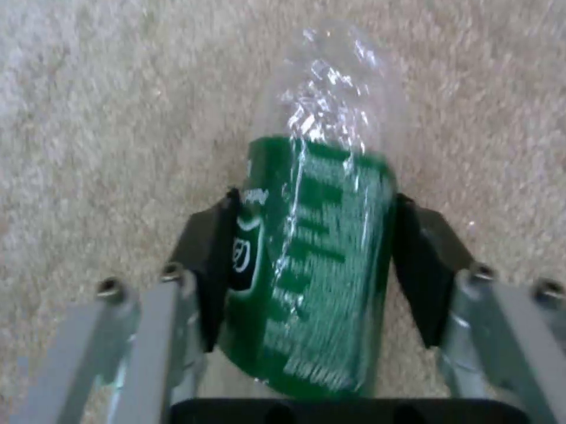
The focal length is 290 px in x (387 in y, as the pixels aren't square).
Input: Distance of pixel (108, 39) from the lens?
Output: 14.4 cm
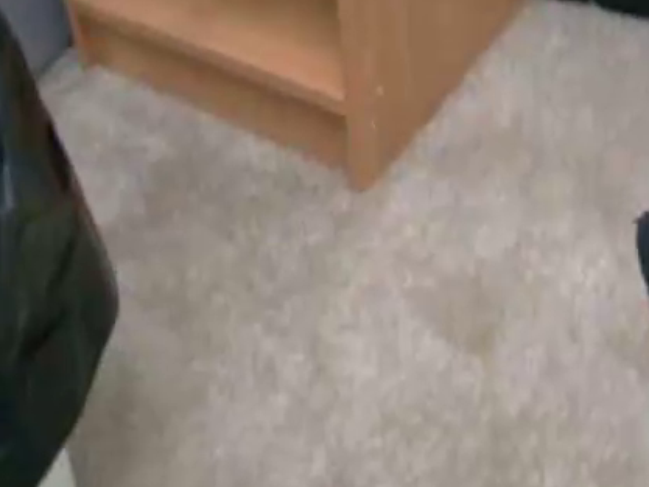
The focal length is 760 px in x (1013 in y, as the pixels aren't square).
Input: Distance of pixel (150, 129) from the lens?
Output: 76.5 cm
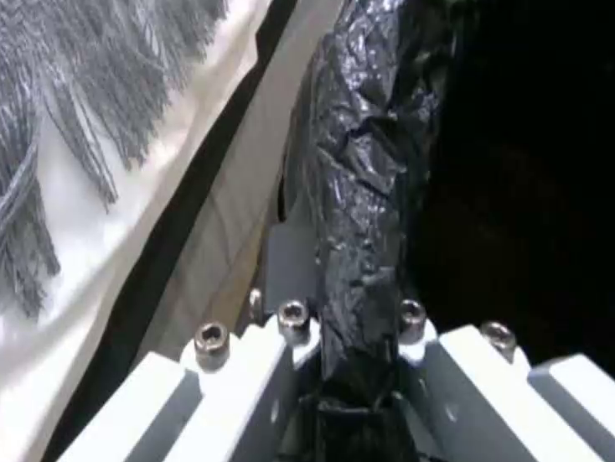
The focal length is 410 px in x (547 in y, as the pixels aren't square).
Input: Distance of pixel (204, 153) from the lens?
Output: 50.1 cm
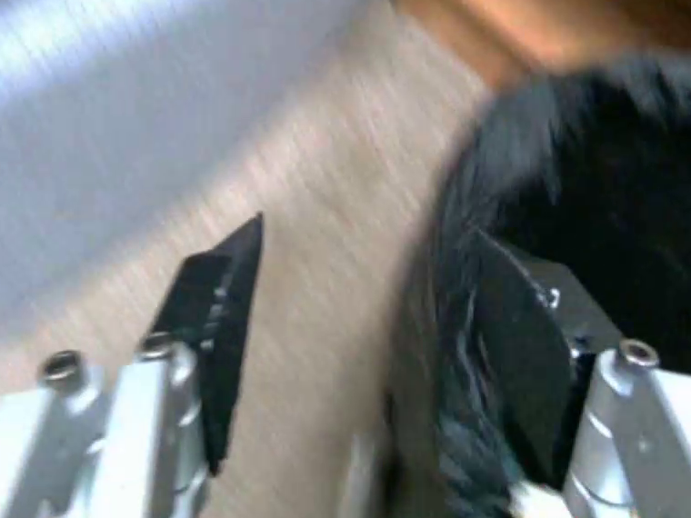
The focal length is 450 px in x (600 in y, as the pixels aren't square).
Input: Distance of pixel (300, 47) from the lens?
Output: 48.4 cm
